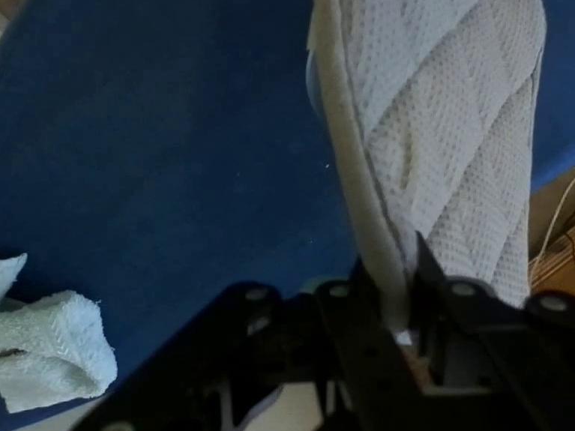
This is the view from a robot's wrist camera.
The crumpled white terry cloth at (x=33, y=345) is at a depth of 40.1cm.
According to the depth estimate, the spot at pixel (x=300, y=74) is 36.1cm from the camera.
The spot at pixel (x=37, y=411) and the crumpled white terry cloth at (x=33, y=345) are 13.7cm apart.
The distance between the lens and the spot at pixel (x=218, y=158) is 38.9cm.
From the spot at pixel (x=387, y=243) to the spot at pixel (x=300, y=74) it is 23.7cm.
